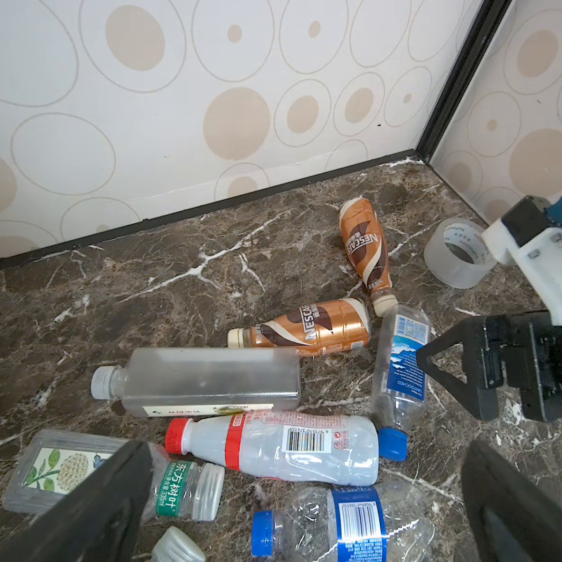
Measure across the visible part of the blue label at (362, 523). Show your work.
Actual size ≈ 4.0 cm
Opposite edges: (337, 526), (384, 522)
Size in pixels = √((384 − 337)² + (526 − 522)²) = 47 px
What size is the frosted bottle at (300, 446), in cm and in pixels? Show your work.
Actual size ≈ 20.2 cm
Opposite edges: (166, 438), (378, 452)
Size in pixels = √((378 − 166)² + (452 − 438)²) = 212 px
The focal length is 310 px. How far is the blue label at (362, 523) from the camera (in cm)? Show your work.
Distance = focal length × actual size ÷ size in pixels = 310 × 4.0 ÷ 47 = 26.4 cm
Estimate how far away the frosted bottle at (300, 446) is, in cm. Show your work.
Distance = focal length × actual size ÷ size in pixels = 310 × 20.2 ÷ 212 = 29.5 cm
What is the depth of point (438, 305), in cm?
46.4
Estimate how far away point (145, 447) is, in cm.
9.3
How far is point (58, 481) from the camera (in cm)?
24.8
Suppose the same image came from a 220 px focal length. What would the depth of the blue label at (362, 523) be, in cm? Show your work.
Distance = focal length × actual size ÷ size in pixels = 220 × 4.0 ÷ 47 = 18.7 cm
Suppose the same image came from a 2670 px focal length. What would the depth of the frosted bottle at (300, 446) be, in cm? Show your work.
Distance = focal length × actual size ÷ size in pixels = 2670 × 20.2 ÷ 212 = 254.4 cm
